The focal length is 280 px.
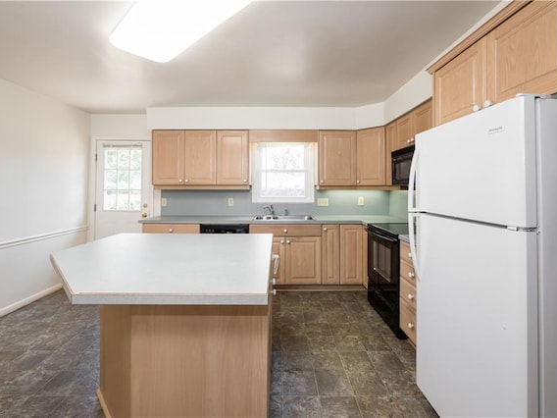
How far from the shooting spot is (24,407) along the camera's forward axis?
5.16 feet

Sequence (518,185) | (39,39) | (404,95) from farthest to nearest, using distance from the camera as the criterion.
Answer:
(404,95) → (39,39) → (518,185)

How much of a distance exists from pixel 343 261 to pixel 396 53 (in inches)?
89.2

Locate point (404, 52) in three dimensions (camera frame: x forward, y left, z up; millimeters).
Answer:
(2252, -1035, 1284)

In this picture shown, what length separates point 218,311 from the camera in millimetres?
1107

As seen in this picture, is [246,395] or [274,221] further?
[274,221]

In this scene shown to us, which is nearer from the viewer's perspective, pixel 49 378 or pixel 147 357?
pixel 147 357

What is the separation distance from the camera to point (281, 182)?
157 inches

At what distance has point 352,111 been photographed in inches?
143

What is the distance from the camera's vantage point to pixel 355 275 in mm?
3434

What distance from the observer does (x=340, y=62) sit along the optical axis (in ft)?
7.91

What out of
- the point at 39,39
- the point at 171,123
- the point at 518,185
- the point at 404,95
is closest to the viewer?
the point at 518,185

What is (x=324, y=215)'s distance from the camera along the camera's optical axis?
3.92 metres

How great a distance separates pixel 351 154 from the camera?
3631mm

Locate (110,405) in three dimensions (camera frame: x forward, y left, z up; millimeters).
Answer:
(1377, 836, -978)

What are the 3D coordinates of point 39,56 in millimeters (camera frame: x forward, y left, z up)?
(2345, 2020, 1291)

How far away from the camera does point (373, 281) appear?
9.66ft

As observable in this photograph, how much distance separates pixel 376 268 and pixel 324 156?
1579 millimetres

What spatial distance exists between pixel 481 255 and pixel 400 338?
1.51 m

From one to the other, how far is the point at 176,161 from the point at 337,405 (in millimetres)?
3206

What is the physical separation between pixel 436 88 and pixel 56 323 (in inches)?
151

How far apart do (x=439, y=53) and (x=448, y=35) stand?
0.25m

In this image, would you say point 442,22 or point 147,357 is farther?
point 442,22
